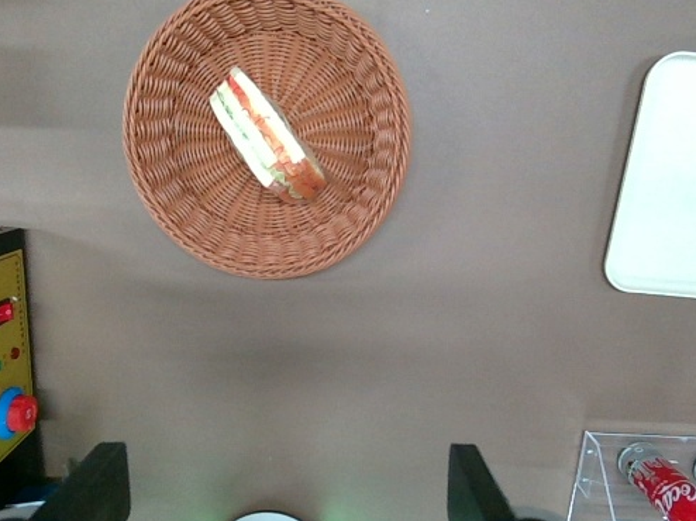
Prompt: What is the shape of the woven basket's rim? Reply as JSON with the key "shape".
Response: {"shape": "round"}

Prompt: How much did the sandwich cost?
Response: I can't tell its price from the photo.

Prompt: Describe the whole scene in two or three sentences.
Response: A grey surface is seen from above, with a woven brown basket holding a wrapped sandwich near the top and part of a pale tray at the right edge. A red can lies in a clear container at the lower right, and a yellow and black device with red controls is partly visible at the left. Two dark gripper fingers show at the bottom edge.

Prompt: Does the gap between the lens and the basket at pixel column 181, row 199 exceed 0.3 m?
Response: yes

